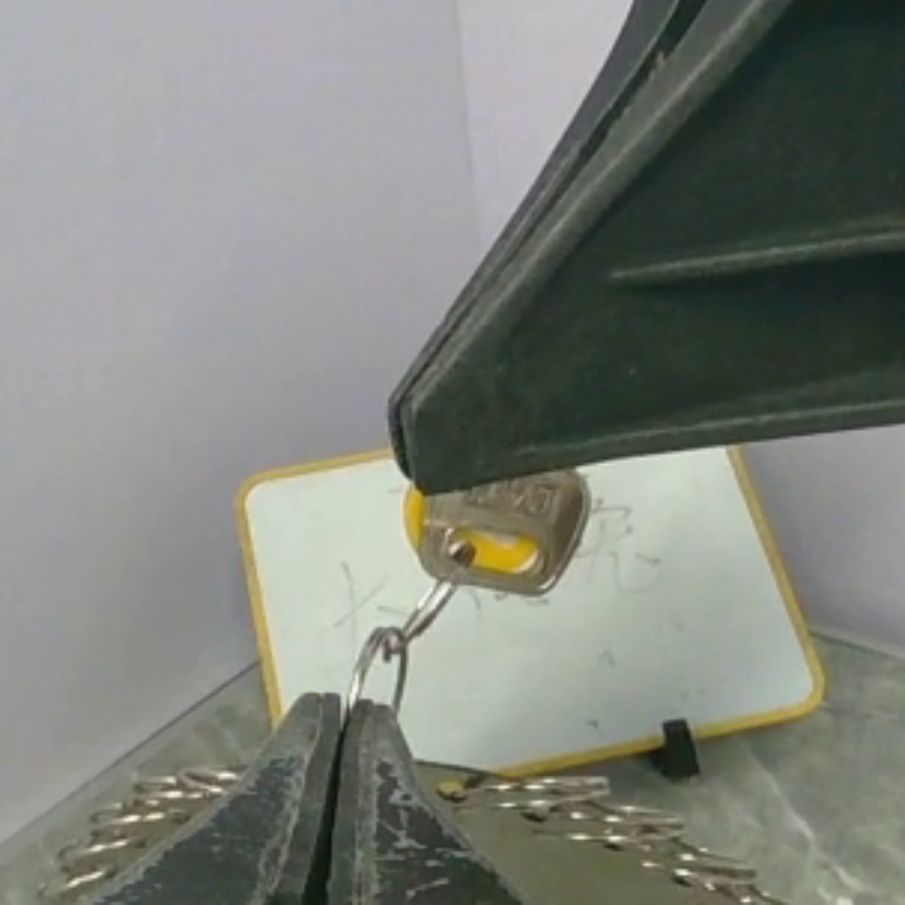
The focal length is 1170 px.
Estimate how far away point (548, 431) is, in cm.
15.9
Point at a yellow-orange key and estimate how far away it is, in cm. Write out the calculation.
Pixel: (503, 533)
Opposite edges: (416, 550), (584, 527)
Span in pixels = sqrt((584 - 416)^2 + (550 - 527)^2) = 170 px
Real span: about 2.5 cm
Depth = focal length * real span / span in pixels = 1170 * 2.5 / 170 = 17.2 cm
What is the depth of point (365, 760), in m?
0.120
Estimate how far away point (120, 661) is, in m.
0.724
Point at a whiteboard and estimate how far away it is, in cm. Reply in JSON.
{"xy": [670, 622], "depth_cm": 65.4}
